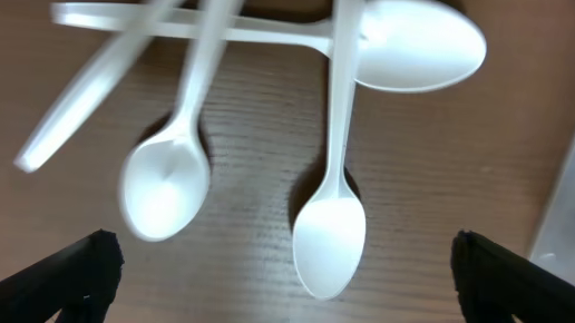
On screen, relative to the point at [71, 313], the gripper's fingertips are higher.
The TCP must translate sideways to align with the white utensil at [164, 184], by 49 millimetres to the left.
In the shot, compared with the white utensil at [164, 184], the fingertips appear lower.
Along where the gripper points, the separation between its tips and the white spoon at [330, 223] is 60 millimetres.
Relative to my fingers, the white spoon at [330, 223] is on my right.
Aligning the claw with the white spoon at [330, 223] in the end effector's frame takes 24 millimetres to the right and 44 millimetres down.
